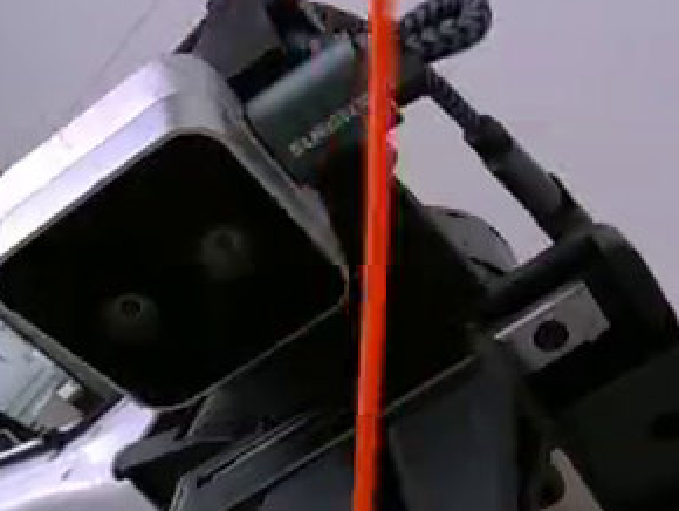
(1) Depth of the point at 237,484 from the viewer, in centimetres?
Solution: Maybe 16.5 cm.
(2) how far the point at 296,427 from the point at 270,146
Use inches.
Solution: That's roughly 2.2 in.
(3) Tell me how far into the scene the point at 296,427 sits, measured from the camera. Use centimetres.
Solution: Maybe 16.9 cm.
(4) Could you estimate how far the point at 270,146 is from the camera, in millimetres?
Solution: Roughly 139 mm.
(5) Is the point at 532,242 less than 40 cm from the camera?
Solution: No
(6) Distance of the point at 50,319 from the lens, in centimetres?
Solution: 13.5 cm from the camera.
